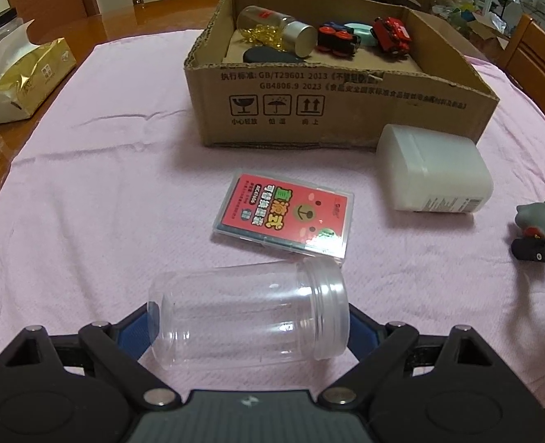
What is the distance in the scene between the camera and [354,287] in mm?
184

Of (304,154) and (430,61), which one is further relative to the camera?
(430,61)

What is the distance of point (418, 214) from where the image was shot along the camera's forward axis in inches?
8.51

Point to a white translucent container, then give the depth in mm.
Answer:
(434, 172), 188 mm

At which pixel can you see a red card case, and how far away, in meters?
(288, 217), 0.199 meters

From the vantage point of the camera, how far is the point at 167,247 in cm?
19.5

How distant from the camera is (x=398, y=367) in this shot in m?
0.075

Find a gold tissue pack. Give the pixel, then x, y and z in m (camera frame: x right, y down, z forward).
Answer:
(28, 78), at (-0.307, -0.191, 0.264)

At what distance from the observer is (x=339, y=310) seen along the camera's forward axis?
4.77 inches

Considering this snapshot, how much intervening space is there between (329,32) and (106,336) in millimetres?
360

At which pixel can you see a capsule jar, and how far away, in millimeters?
(278,28), 287 millimeters

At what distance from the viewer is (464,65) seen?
0.227 meters

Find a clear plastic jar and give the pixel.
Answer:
(249,320)

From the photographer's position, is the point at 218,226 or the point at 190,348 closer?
the point at 190,348

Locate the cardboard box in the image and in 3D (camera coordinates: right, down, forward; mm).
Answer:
(335, 123), at (49, -76, 224)

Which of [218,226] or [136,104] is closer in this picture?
[218,226]

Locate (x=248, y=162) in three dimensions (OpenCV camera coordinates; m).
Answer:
(-0.019, -0.046, 0.237)

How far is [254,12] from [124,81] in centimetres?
17.5

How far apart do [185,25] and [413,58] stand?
349 mm

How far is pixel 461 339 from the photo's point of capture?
0.266 ft

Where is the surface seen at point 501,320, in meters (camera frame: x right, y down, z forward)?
(0.171, 0.070, 0.169)

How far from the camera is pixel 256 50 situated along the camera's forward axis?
28.1 centimetres

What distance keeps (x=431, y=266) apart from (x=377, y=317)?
58 millimetres
